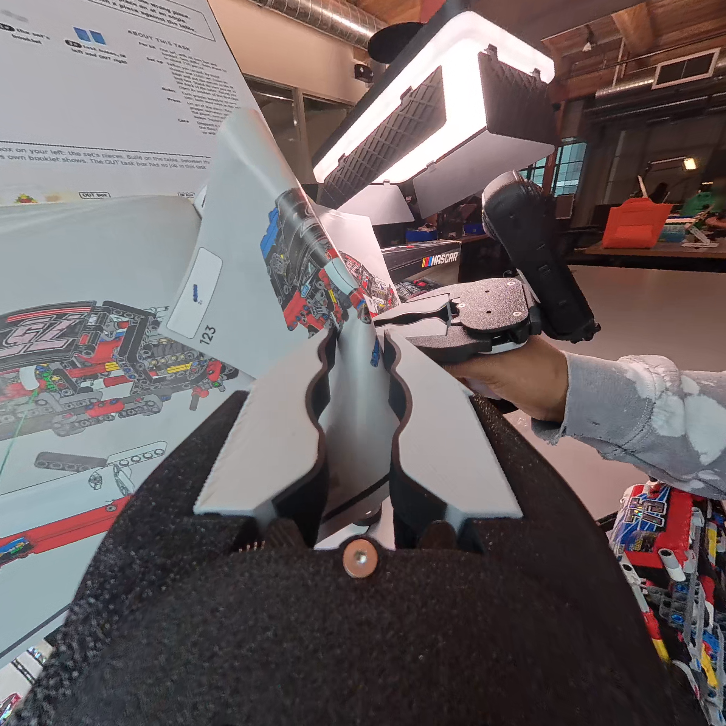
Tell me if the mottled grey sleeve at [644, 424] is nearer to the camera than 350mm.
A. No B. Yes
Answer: B.
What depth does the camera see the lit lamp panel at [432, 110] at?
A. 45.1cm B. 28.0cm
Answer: B.
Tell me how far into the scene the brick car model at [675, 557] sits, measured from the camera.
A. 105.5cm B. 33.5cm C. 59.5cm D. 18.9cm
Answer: D.
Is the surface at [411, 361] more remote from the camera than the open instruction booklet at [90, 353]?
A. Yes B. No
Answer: B.
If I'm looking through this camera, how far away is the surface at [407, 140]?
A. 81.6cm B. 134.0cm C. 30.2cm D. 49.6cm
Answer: C.
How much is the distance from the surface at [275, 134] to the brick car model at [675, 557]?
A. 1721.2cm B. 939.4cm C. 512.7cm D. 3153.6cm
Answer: C.
